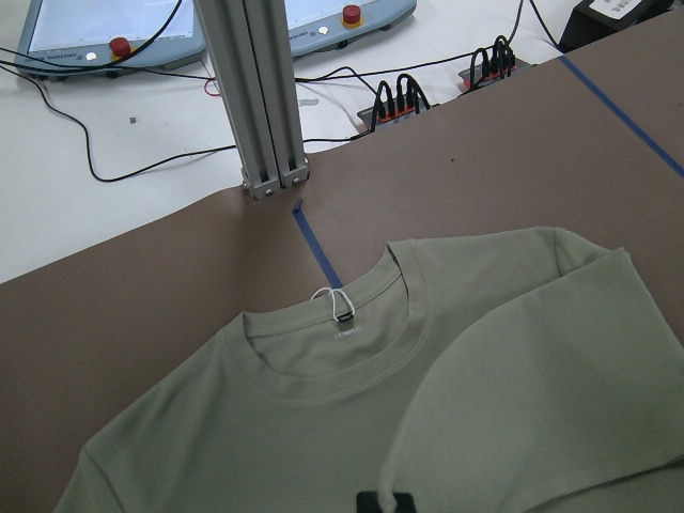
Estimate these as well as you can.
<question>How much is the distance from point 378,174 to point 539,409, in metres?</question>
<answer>around 0.284 m</answer>
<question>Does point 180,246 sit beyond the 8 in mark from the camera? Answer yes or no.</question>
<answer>yes</answer>
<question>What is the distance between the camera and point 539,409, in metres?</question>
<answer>around 0.420 m</answer>
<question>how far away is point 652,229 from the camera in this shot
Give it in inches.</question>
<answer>around 19.9 in</answer>
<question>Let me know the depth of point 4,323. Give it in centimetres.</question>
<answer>around 46.9 cm</answer>
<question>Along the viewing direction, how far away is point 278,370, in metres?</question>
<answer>around 0.442 m</answer>
